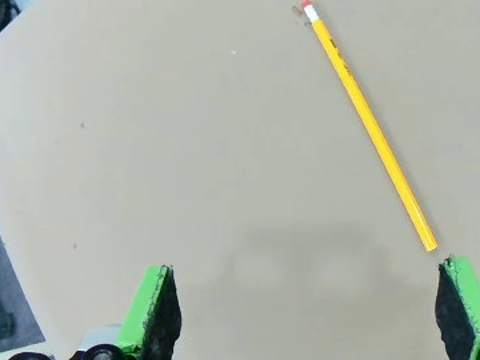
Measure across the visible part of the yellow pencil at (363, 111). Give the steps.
True size ≈ 18.5 cm
Opposite edges: (307, 0), (433, 249)
Size in the image = √((433 - 307)² + (249 - 0)²) = 279 px
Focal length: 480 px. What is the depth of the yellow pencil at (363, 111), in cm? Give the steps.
Distance = focal length · true size / size in the image = 480 · 18.5 / 279 = 31.8 cm
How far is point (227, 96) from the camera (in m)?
0.336
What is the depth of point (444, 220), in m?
0.291
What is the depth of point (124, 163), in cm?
34.9
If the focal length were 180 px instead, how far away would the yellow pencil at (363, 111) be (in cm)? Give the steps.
Distance = focal length · true size / size in the image = 180 · 18.5 / 279 = 11.9 cm
